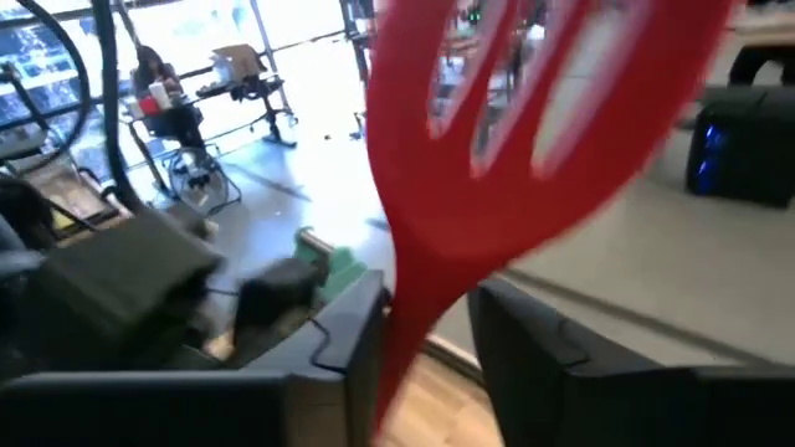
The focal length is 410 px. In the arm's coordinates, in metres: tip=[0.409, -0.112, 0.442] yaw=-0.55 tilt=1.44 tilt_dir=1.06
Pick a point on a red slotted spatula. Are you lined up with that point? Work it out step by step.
Red slotted spatula: at (476, 210)
Where the gripper would land if lowered vertically: (434, 288)
Offset right in the picture ≈ 0.013 m
Offset up in the picture ≈ -0.012 m (as if seen from straight overhead; perspective puts the point's pixel above the landing spot)
Picture right, in the arm's axes = (cos(yaw), sin(yaw)) = (cos(-0.55), sin(-0.55)) = (0.853, -0.523)
Picture up, in the arm's axes = (-sin(yaw), cos(yaw)) = (0.523, 0.853)
Move = offset right · picture right + offset up · picture up = 0.013 · (0.853, -0.523) + (-0.012) · (0.523, 0.853) = (0.005, -0.017) m
Target = tip + move = (0.409, -0.112) + (0.005, -0.017) = (0.414, -0.129) m
Distance to move = √(0.005² + (-0.017)²) = 0.018 m
Lined up (within 0.02 m)? 0.018 < 0.02, so yes
